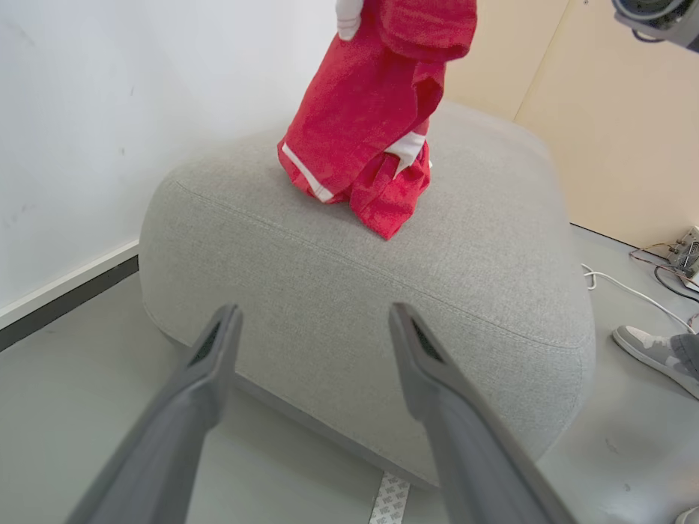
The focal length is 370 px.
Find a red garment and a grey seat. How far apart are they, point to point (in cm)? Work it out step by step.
Red garment: at (363, 127), depth ≈ 32.9 cm
Grey seat: at (487, 263), depth ≈ 37.1 cm
Difference in the image plane ≈ 17.9 cm
Depth difference = 37.1 - 32.9 = 4.2 cm
Total distance = √(difference in the image plane² + depth difference²) = √(17.9² + 4.2²) = 18.4 cm
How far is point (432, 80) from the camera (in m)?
0.284
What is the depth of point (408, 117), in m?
0.307
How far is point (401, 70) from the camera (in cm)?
29.2
